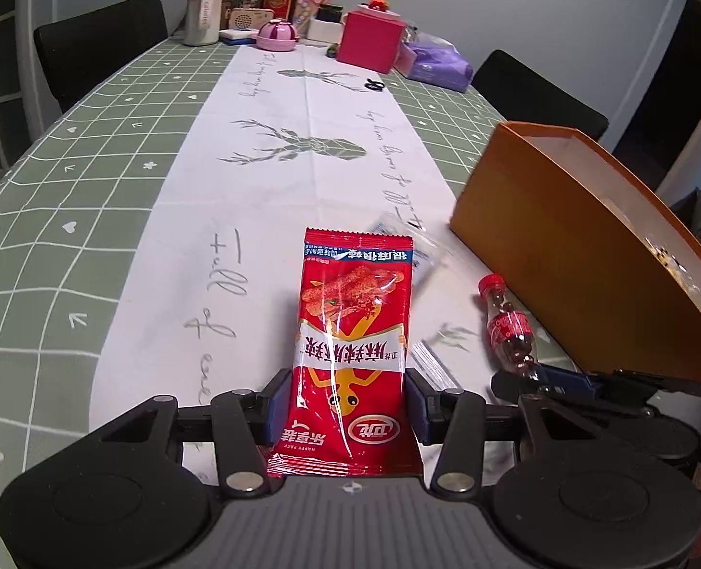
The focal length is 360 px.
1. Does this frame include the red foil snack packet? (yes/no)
yes
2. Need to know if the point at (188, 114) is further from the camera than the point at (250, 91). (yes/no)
no
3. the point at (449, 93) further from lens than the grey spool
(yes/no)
I can't tell, because I don't see any grey spool.
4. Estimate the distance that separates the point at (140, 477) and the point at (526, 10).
1300 mm
